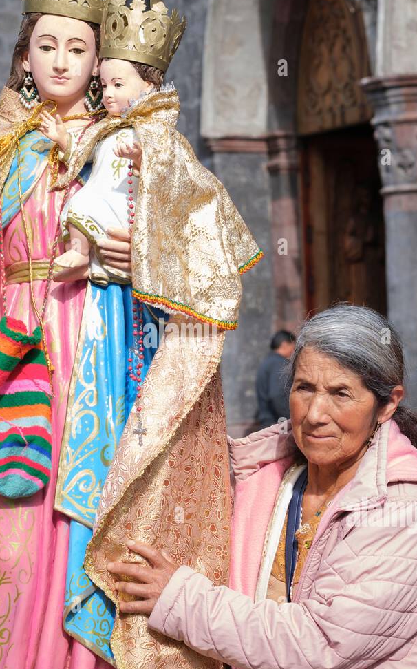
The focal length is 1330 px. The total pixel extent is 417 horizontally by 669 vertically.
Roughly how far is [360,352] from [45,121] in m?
1.11

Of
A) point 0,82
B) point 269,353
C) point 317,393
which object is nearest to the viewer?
point 317,393

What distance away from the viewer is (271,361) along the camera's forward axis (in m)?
9.53

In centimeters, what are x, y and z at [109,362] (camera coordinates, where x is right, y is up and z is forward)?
(-25, -7, 339)

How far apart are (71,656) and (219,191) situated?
48.4 inches

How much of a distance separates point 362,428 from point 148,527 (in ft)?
1.85

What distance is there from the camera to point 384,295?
11045mm

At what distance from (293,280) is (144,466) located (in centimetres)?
792

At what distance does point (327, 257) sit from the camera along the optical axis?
1108 cm

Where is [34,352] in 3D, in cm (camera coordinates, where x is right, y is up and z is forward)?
(-44, -4, 336)

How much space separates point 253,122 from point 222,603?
8172 millimetres

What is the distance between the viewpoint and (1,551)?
10.9 feet

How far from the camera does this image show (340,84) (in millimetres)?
10492

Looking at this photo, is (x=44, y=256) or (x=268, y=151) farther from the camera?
(x=268, y=151)

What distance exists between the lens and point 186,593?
3.01 meters

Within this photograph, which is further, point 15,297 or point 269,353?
point 269,353

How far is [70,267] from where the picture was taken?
3.35m

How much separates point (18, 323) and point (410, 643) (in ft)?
4.03

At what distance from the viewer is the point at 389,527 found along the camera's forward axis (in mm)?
2898

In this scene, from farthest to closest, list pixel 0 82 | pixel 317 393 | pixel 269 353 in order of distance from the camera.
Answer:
pixel 0 82 > pixel 269 353 > pixel 317 393

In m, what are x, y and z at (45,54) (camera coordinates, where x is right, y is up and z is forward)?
(-0.43, 0.74, 3.52)

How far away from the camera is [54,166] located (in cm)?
356
